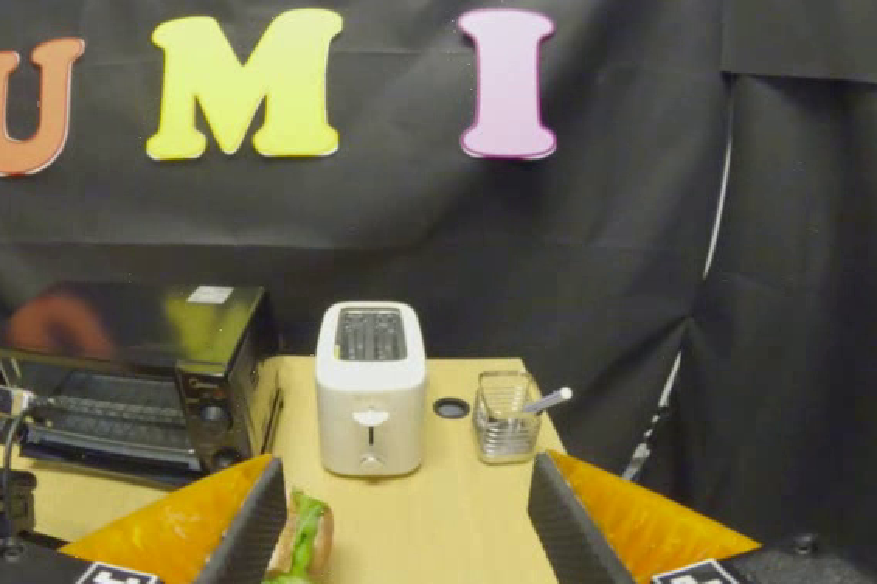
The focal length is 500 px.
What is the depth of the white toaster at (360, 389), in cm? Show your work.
True size ≈ 10.7 cm
Endpoints: (317, 389), (424, 389)
Size in pixels = 424 − 317 = 107 px
Depth = focal length × true size ÷ size in pixels = 500 × 10.7 ÷ 107 = 50.0 cm
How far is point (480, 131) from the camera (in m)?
0.784
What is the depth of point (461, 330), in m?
0.885
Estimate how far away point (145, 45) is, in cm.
74.4
